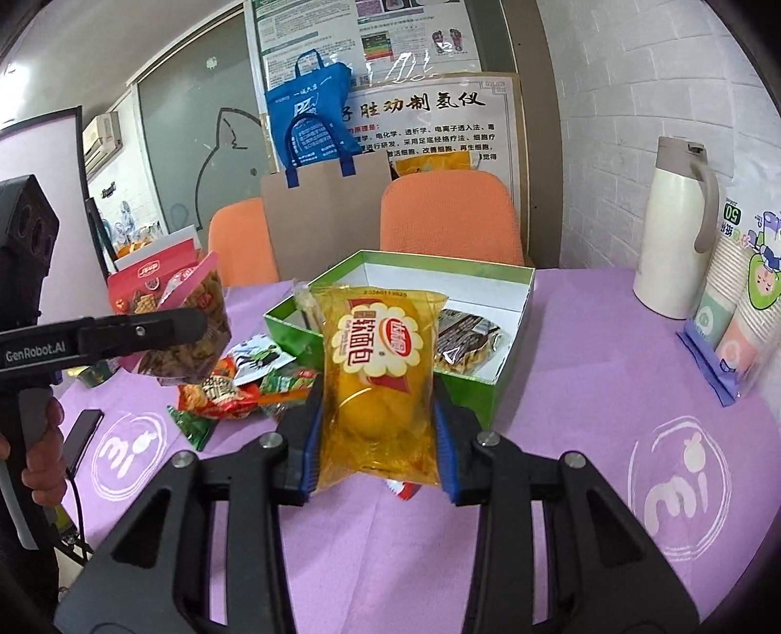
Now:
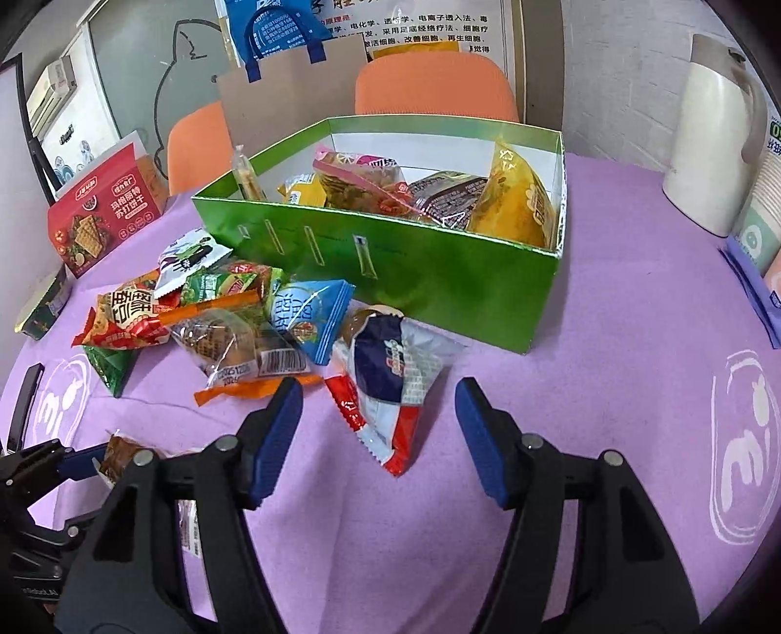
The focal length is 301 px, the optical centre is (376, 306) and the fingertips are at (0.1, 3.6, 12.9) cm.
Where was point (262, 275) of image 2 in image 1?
[318, 378]
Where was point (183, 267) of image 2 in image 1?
[257, 366]
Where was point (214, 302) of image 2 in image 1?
[287, 394]
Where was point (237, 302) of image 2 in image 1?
[305, 395]
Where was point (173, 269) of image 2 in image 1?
[249, 366]
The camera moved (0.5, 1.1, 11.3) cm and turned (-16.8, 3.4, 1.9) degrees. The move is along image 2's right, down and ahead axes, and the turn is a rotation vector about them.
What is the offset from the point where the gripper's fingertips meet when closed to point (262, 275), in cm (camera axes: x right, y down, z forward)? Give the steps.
Same point in image 1: (318, 378)
Lens distortion: too large to triangulate
Depth: about 19.8 cm
Right of the camera: about -8.0 cm
Down from the camera: about -2.2 cm
From the fingertips = (right, down, depth) - fingertips = (-8.0, -2.2, 19.8) - (0.1, 3.6, 12.9) = (-8.1, -5.8, 6.9) cm
Between the fingers? no
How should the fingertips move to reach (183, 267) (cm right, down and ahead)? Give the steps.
Same point in image 1: (257, 366)
Lens distortion: too large to triangulate
Depth: about 21.6 cm
Right of the camera: about -16.4 cm
Down from the camera: about -3.3 cm
From the fingertips = (right, down, depth) - fingertips = (-16.4, -3.3, 21.6) - (0.1, 3.6, 12.9) = (-16.5, -6.9, 8.7) cm
Between the fingers? no
